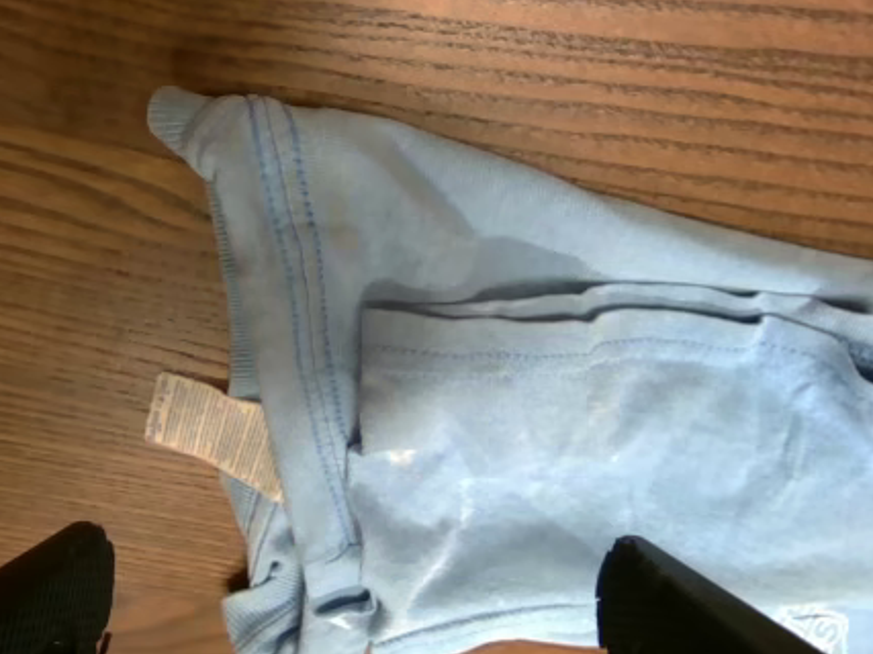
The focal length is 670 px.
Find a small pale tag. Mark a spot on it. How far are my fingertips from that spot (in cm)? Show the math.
Where the fingertips would meet: pixel (352, 559), depth ~ 9.5 cm
Small pale tag: pixel (209, 426), depth ~ 20.6 cm
Ahead = object depth - fingertip depth = 20.6 - 9.5 = 11.1 cm
Right of the fingertips ~ -4.5 cm
Down from the fingertips ~ -0.2 cm
Straight-line distance = sqrt(ahead**2 + right**2 + down**2) = sqrt(11.1**2 + (-4.5)**2 + (-0.2)**2) = 12.0 cm
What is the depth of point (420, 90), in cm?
16.3
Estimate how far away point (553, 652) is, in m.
0.268
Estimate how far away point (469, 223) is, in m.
0.177
